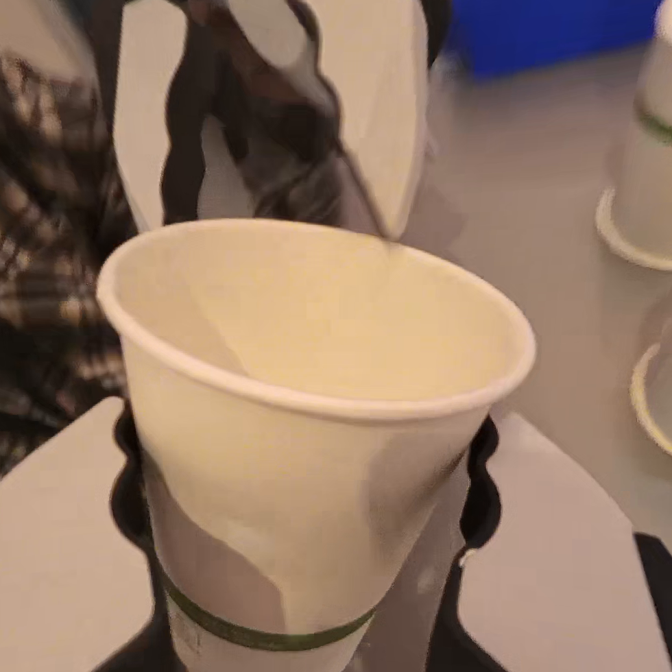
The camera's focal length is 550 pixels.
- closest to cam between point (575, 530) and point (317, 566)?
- Point (575, 530).
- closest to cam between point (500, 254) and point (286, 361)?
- Point (286, 361).
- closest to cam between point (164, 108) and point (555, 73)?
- Point (164, 108).
